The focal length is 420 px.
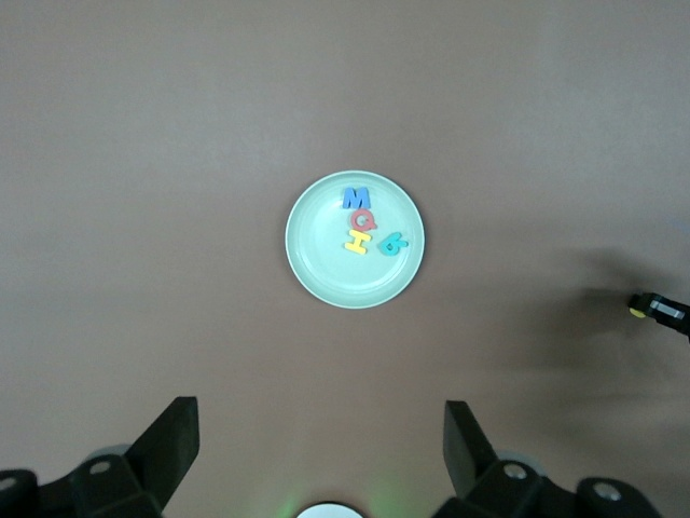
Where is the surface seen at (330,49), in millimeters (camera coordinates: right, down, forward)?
(-25, -296, 574)

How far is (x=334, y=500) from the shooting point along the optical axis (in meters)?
0.718

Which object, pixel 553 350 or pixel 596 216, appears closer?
pixel 596 216

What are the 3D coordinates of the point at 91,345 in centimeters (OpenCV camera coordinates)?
(-42.5, 13.6, 68.5)

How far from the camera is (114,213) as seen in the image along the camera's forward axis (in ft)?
2.089

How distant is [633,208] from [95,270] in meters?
0.817

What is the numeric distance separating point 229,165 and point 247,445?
462 millimetres

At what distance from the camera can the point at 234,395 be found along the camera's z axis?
0.689 meters

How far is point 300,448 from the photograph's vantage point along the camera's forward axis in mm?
702

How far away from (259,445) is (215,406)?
0.100 metres

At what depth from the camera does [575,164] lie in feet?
1.926

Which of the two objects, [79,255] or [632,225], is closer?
[632,225]

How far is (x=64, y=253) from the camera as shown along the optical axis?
0.654 metres

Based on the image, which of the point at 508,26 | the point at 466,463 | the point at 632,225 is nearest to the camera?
the point at 466,463

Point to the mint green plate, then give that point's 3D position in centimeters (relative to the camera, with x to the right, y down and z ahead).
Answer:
(323, 269), at (-3.7, 0.9, 63.3)

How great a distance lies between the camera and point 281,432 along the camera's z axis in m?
0.698

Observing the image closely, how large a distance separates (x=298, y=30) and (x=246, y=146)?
173mm

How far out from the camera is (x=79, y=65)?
1.952ft
